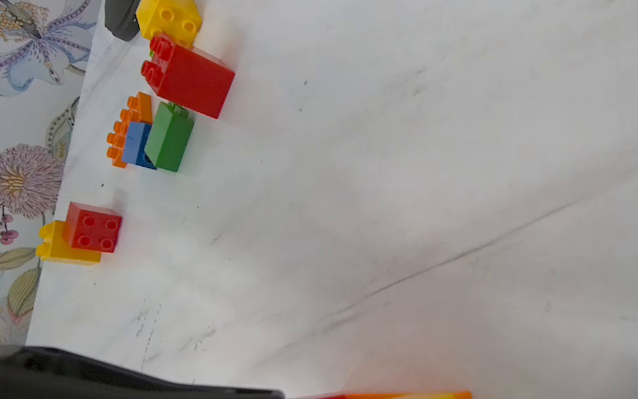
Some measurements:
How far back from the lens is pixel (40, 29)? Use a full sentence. Along the camera's viewing axis, pixel (40, 29) is 0.659 m out.
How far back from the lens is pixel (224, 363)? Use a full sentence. Along the camera's viewing axis, pixel (224, 363) is 0.240 m out.
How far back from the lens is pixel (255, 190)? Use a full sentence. Along the camera's viewing axis, pixel (255, 190) is 0.251 m out.
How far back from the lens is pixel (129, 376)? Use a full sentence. Along the camera's viewing axis, pixel (129, 376) is 0.122 m out.
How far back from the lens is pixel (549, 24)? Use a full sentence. Along the camera's viewing axis, pixel (549, 24) is 0.131 m out.
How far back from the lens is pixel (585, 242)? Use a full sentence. Along the camera's viewing axis, pixel (585, 242) is 0.107 m out.
